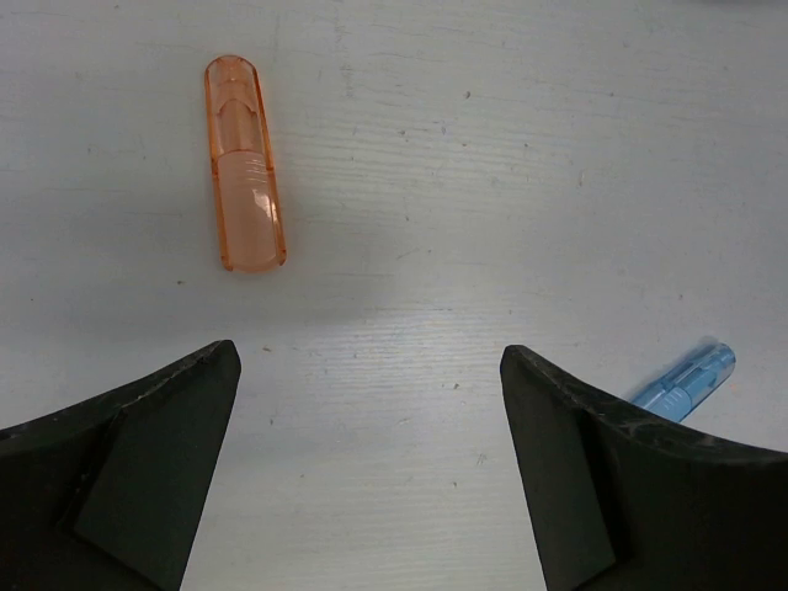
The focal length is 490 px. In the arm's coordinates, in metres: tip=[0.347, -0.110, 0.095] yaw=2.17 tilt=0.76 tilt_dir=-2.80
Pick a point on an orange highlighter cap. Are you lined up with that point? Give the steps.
Orange highlighter cap: pixel (241, 163)
Where the gripper would land if it went straight down: (336, 311)
Offset right in the image ≈ -0.039 m
Offset up in the image ≈ 0.064 m
Image right, in the arm's axes = (cos(yaw), sin(yaw)) = (cos(2.17), sin(2.17)) = (-0.564, 0.826)
Image up, in the arm's axes = (-sin(yaw), cos(yaw)) = (-0.826, -0.564)
Move = offset right × image right + offset up × image up = -0.039 × (-0.564, 0.826) + 0.064 × (-0.826, -0.564) = (-0.031, -0.068) m
Goal = tip + move = (0.347, -0.110) + (-0.031, -0.068) = (0.316, -0.178) m
Distance to move = √((-0.031)² + (-0.068)²) = 0.075 m
Lined up (within 0.02 m)? 0.075 ≥ 0.02, so no
